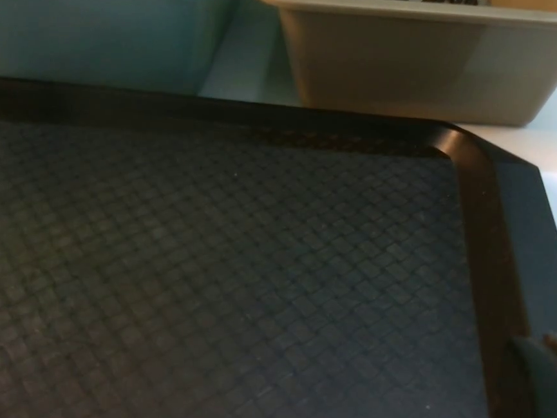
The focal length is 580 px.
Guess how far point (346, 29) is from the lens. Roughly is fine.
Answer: roughly 14in
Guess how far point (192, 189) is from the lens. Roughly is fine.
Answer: roughly 14in
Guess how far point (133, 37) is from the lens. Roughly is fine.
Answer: roughly 15in
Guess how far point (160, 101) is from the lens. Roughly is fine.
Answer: roughly 16in
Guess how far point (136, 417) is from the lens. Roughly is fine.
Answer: roughly 9in
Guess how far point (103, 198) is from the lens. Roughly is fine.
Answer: roughly 13in
